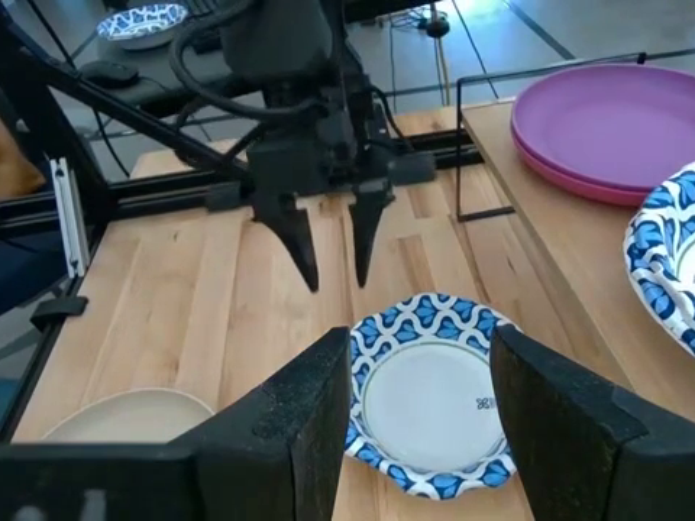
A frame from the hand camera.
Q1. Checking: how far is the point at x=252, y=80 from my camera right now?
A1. 288mm

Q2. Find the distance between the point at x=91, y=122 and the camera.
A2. 749mm

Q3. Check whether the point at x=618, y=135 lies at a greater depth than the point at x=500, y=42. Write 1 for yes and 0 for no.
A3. 0

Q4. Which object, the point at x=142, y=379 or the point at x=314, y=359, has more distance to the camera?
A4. the point at x=142, y=379

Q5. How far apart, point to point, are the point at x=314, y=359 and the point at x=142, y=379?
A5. 462mm

